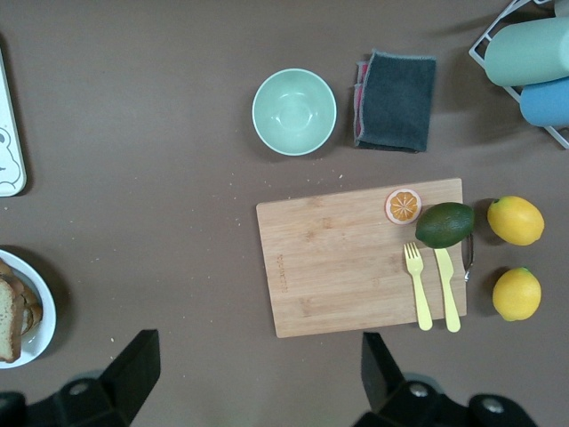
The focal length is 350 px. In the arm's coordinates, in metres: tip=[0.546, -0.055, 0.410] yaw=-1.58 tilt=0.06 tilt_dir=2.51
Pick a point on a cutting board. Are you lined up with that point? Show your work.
Cutting board: at (361, 259)
Where the gripper would land: (286, 211)
Error right in the image: about 0.124 m
Error up in the image: about -0.080 m
Image right, in the arm's axes = (cos(yaw), sin(yaw)) = (cos(-1.58), sin(-1.58)) = (-0.009, -1.000)
Image up, in the arm's axes = (-sin(yaw), cos(yaw)) = (1.000, -0.009)
Move = error right * image right + error up * image up = 0.124 * (-0.009, -1.000) + (-0.080) * (1.000, -0.009) = (-0.081, -0.123) m
New position = tip + move = (0.546, -0.055) + (-0.081, -0.123) = (0.465, -0.178) m
Length of the move = sqrt((-0.081)^2 + (-0.123)^2) = 0.147 m
Lined up (within 0.02 m)? 0.147 >= 0.02, so no
